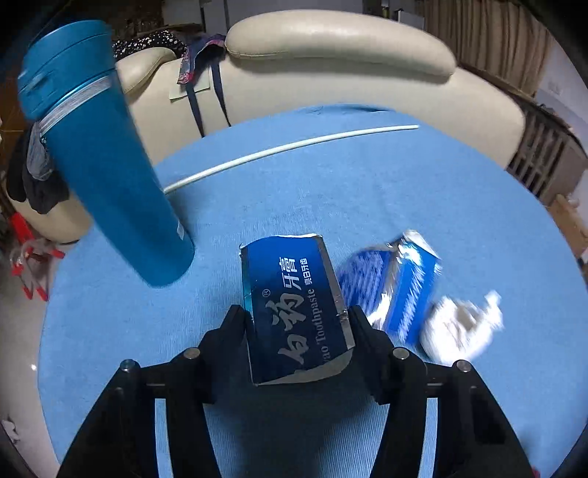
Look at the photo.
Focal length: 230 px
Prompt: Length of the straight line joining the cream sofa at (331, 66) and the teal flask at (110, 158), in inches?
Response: 18.1 in

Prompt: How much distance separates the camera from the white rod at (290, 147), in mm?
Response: 306 mm

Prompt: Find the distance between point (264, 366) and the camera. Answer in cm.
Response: 9.9 cm

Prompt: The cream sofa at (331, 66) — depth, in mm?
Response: 348 mm

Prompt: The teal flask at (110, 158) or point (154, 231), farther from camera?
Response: Point (154, 231)

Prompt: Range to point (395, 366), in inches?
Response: 2.7 in

